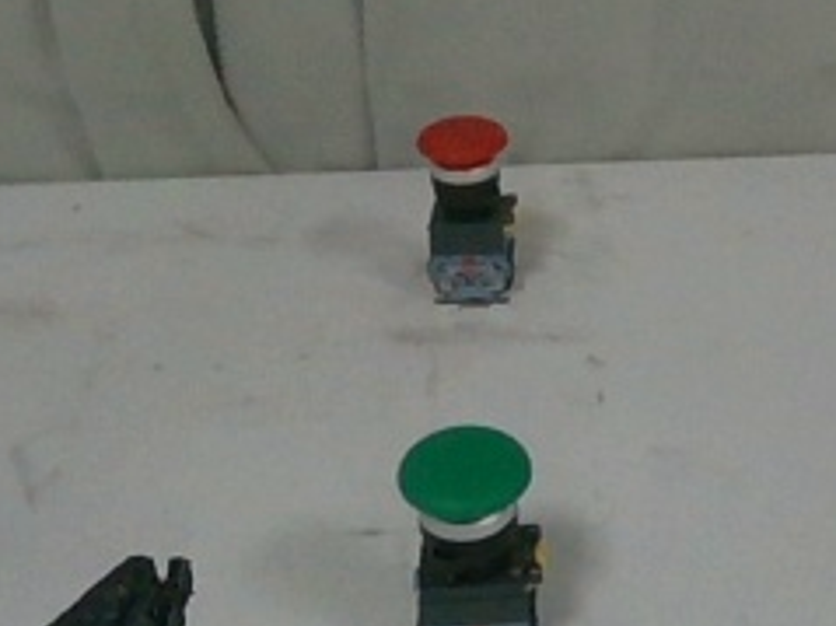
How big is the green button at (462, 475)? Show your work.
Actual size ~ 3.7 cm
Edges: (400, 475), (529, 475)
Size in pixels = 529 - 400 = 129 px
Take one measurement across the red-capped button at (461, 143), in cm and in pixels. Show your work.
Actual size ~ 3.7 cm
Edges: (418, 143), (505, 143)
Size in pixels = 505 - 418 = 87 px
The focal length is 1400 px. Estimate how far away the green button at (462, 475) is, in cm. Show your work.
Distance = focal length * actual size / size in pixels = 1400 * 3.7 / 129 = 40.2 cm
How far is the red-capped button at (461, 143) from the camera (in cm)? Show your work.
Distance = focal length * actual size / size in pixels = 1400 * 3.7 / 87 = 59.5 cm
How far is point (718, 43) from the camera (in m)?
0.679
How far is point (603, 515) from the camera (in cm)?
49.4
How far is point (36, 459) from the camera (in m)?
0.532
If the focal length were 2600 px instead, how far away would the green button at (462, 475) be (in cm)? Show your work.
Distance = focal length * actual size / size in pixels = 2600 * 3.7 / 129 = 74.6 cm
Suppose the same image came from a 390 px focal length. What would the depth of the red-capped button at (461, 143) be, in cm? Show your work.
Distance = focal length * actual size / size in pixels = 390 * 3.7 / 87 = 16.6 cm
